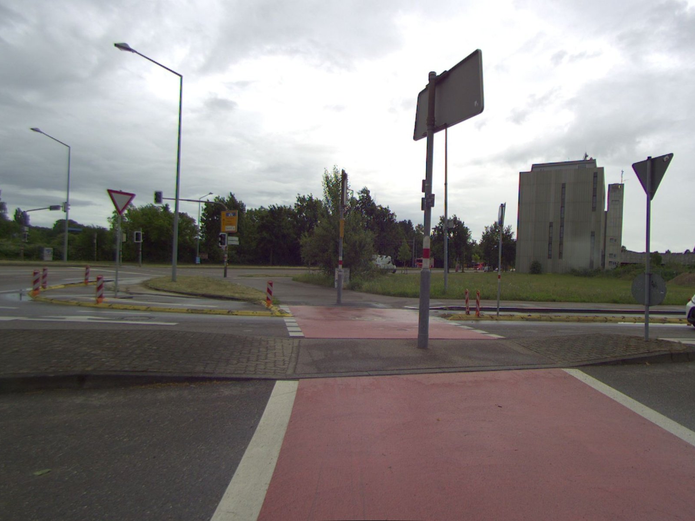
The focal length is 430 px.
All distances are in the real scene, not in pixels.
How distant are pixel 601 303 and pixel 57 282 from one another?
20.6 m

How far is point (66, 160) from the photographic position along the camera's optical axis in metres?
37.2

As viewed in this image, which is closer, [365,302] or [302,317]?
[302,317]

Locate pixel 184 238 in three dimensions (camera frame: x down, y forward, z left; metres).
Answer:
(-3.23, 67.51, 24.85)

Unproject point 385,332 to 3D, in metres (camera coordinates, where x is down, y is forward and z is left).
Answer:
(1.25, 7.66, -0.70)

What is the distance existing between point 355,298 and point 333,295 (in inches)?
34.9

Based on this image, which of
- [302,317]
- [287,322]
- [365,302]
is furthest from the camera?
[365,302]

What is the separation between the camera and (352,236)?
73.1 feet

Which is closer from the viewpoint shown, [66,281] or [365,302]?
[365,302]

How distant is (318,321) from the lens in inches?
357

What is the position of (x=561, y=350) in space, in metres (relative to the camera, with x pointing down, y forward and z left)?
(1.36, 6.51, -3.37)

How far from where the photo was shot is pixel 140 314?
9.17 m

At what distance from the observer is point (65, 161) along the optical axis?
37194 mm

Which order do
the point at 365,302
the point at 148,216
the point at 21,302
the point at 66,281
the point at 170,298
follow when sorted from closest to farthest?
the point at 21,302, the point at 170,298, the point at 365,302, the point at 66,281, the point at 148,216

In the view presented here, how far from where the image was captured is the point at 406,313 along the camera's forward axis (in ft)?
36.5

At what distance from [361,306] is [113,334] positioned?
772cm

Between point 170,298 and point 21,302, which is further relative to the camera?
point 170,298

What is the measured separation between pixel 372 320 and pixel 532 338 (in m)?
3.46

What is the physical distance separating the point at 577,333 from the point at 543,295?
435 inches

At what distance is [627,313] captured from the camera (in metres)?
12.9

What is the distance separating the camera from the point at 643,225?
745 cm

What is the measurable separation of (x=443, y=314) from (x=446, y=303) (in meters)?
3.49

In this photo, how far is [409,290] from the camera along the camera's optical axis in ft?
59.0
